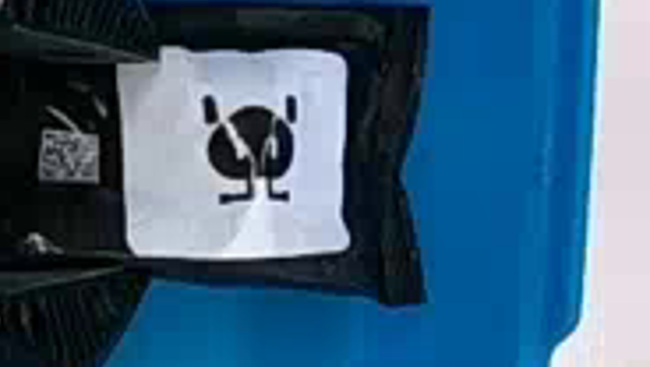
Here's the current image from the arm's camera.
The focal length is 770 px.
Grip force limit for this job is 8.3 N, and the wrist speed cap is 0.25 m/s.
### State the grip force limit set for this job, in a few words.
8.3 N

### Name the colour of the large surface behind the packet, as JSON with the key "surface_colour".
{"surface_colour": "blue"}

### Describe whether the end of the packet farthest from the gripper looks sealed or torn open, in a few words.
It looks sealed.

### How far does the point at [347, 178] sit from the spot at [316, 72] in mm?
Approx. 32 millimeters.

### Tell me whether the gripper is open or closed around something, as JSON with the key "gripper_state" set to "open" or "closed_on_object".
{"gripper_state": "closed_on_object"}

